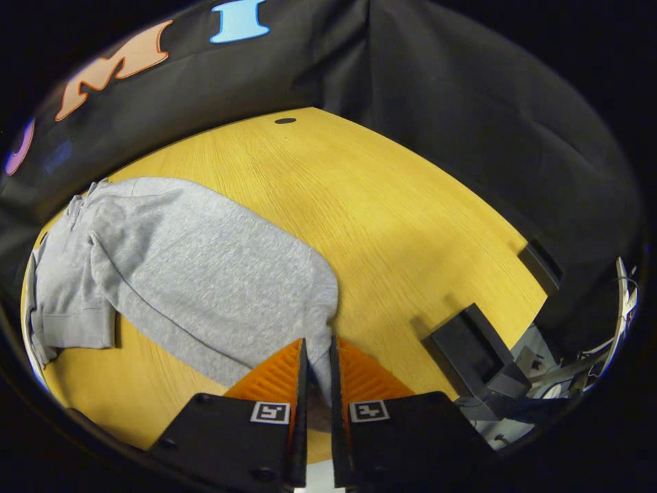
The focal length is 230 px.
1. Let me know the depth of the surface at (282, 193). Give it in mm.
287 millimetres
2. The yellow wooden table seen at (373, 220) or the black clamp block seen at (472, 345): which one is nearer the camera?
the black clamp block
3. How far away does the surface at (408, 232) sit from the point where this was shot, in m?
0.237 metres
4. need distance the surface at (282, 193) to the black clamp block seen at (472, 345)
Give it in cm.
29.2 centimetres
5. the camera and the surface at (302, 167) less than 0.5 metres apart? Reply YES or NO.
YES
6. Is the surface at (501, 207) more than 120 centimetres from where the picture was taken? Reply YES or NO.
NO
